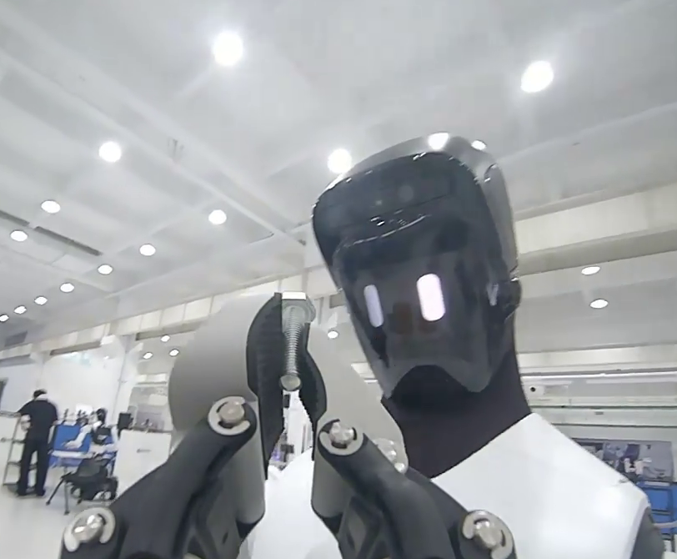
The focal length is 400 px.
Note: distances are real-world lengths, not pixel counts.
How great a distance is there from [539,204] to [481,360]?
4.273 metres

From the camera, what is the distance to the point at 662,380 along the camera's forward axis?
15.342 ft

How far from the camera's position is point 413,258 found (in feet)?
1.090

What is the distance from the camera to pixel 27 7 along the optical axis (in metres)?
2.408

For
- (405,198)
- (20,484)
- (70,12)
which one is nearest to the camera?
(405,198)

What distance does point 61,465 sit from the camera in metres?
4.612

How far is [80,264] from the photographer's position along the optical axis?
212.45 inches

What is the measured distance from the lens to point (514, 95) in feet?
10.397

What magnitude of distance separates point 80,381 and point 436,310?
6598 millimetres

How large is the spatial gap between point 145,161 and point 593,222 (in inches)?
164.70

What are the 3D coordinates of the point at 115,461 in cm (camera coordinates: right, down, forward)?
(-322.7, 262.4, 513.2)

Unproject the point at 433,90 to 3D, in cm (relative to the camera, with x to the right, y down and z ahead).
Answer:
(67.1, -135.0, 311.9)

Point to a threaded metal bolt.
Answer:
(294, 355)

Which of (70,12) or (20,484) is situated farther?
(20,484)

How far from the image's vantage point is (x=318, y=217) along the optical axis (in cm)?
36.1

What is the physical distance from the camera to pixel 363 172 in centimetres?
33.2

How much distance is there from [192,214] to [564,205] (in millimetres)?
3751
